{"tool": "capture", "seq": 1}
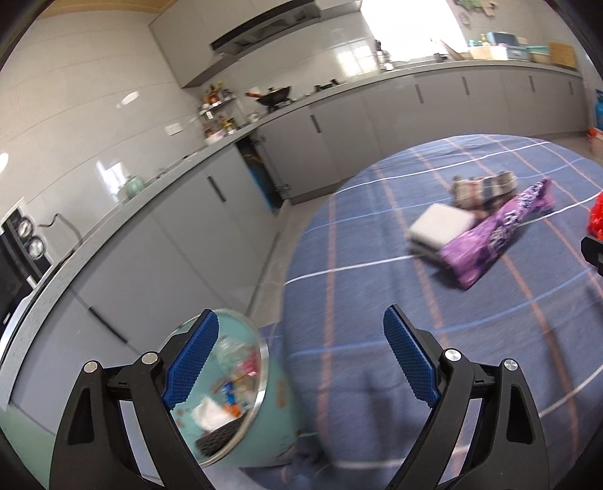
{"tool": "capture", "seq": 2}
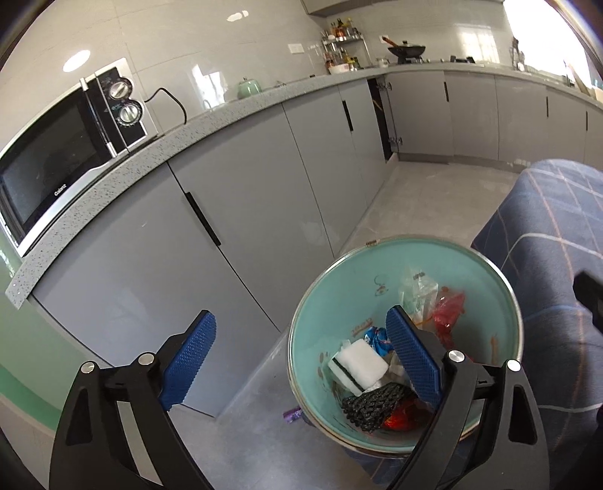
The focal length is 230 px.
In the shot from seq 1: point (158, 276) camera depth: 68.3 cm
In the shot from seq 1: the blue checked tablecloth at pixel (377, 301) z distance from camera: 19.5 cm
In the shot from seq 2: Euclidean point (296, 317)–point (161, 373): 16.9 cm
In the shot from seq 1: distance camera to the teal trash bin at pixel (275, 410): 19.4 cm
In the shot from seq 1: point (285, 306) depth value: 24.1 cm
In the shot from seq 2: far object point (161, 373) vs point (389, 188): Point (389, 188)
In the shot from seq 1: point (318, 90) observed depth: 155.4 cm
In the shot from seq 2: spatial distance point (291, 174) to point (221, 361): 61.4 cm
